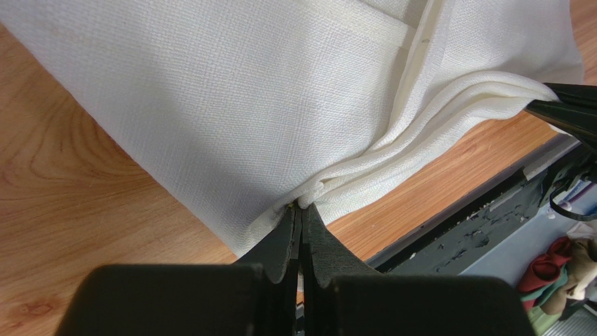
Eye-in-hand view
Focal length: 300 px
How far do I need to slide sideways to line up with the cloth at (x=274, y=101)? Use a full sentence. Seen from the wrist camera, the cloth at (x=274, y=101) is offset from the fingertips by 10 millimetres left.
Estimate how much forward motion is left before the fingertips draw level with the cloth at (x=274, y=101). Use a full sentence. Depth-wise, along the approach, the cloth at (x=274, y=101) lies in front of the fingers by 12 millimetres.
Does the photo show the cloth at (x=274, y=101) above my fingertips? Yes.
